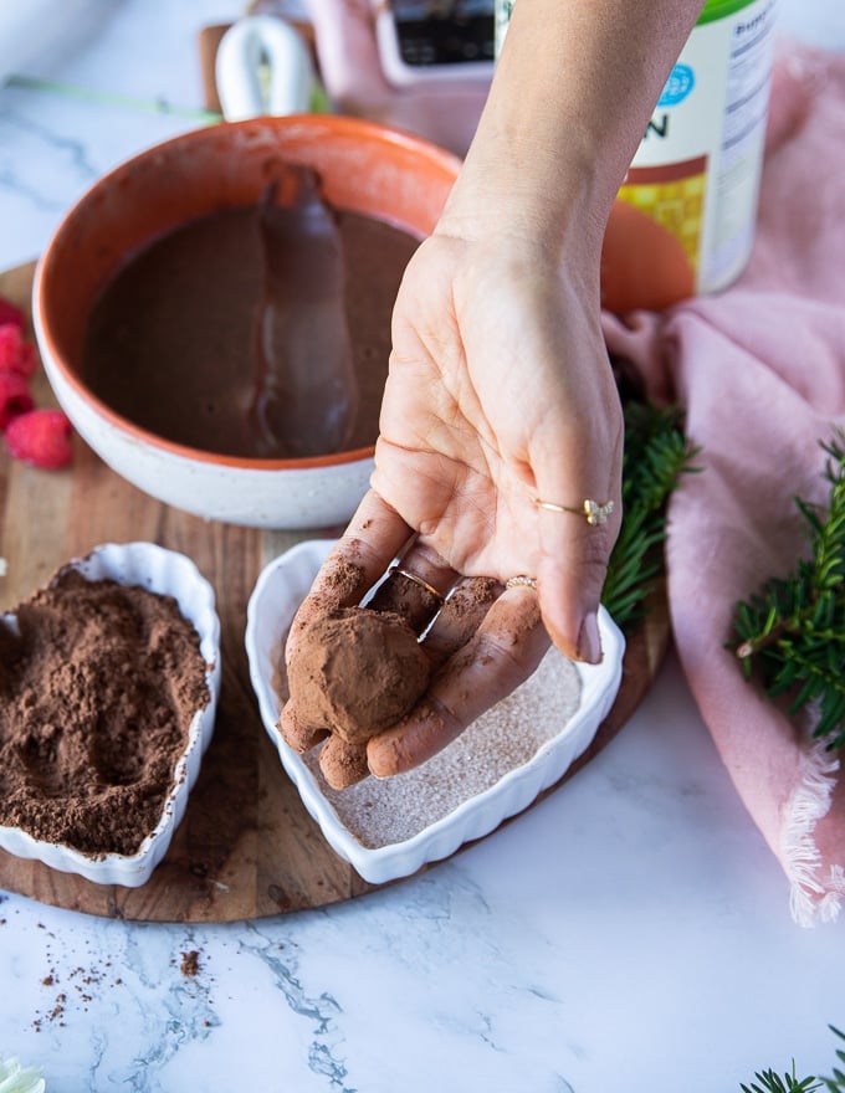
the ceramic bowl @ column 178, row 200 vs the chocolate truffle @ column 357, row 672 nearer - the chocolate truffle
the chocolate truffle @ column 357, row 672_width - 4 centimetres
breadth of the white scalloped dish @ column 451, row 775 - 11 centimetres
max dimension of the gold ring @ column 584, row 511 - 2 centimetres
